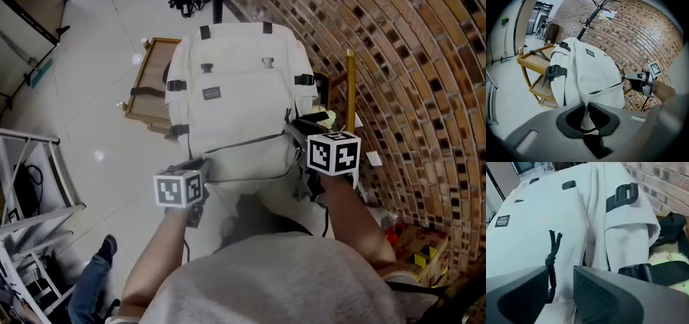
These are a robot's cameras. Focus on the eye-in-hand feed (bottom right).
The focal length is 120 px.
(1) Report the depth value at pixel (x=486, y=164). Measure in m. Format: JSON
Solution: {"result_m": 1.176}
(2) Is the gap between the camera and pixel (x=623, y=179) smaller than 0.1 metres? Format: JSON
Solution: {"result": false}
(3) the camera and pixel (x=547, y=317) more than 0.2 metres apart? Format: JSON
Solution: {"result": false}
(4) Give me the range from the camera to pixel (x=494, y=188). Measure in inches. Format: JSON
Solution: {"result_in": 57.1}
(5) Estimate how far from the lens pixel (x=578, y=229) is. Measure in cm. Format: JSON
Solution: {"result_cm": 15.5}
